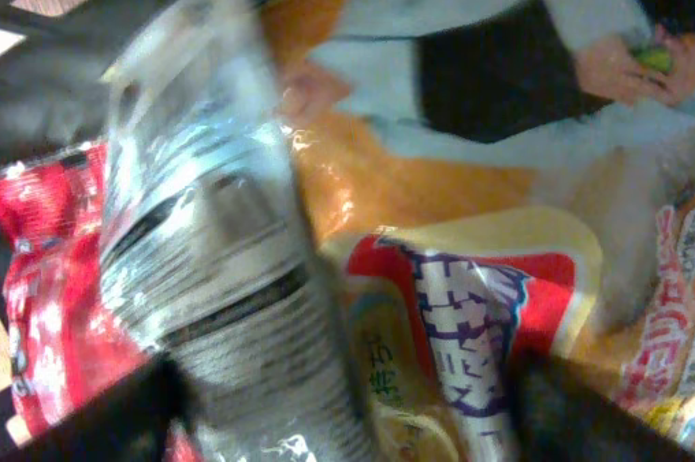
In the end effector's own frame, reaching the snack bag seen at 495,111 takes a move of 0.02m to the right, 0.06m up and 0.00m forward.
